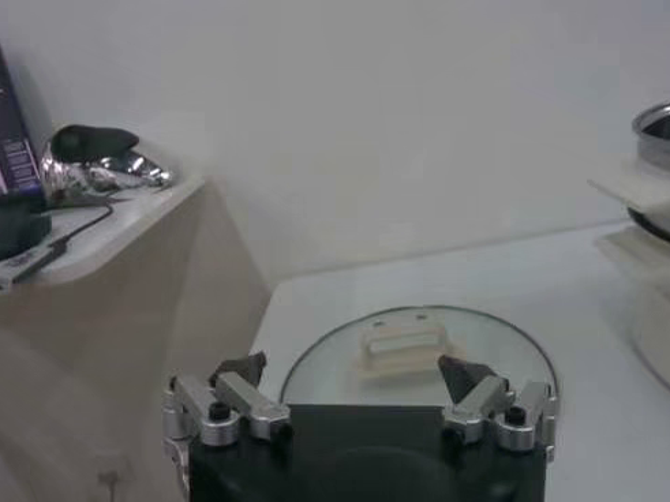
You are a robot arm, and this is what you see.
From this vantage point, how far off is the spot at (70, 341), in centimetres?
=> It's roughly 87.5 cm from the lens.
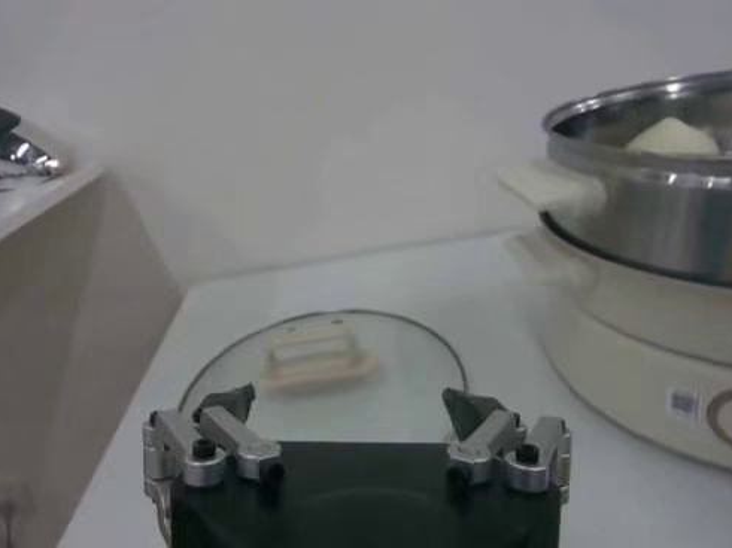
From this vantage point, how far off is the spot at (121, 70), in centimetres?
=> It's roughly 61.7 cm from the lens.
